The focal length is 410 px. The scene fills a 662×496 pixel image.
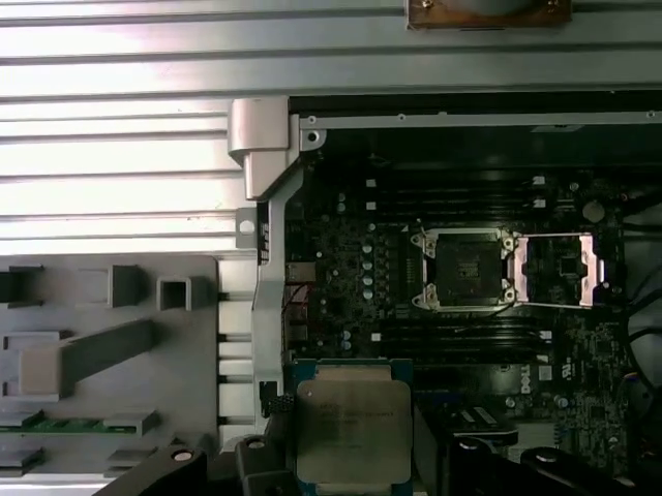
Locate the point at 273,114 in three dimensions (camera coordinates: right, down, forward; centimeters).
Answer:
(-3.1, -7.7, 22.8)

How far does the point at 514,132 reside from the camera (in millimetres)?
242

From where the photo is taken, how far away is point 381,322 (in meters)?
0.368

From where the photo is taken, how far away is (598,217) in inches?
14.37

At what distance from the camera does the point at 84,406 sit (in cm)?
39.0

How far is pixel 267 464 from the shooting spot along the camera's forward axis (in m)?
0.100

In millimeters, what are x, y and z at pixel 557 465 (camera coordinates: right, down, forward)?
(57, 54, 102)

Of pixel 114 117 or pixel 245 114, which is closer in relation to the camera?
pixel 245 114

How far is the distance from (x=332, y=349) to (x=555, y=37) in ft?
1.215

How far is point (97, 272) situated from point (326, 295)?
22.4 cm

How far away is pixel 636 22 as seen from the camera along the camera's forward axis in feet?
1.293

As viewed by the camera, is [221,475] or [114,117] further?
[114,117]

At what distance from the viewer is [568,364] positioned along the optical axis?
367mm

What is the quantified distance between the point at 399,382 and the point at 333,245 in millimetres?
231

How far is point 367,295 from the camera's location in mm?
364

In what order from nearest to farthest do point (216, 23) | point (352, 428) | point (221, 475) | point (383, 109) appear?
1. point (221, 475)
2. point (352, 428)
3. point (383, 109)
4. point (216, 23)

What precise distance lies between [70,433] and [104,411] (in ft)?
0.110
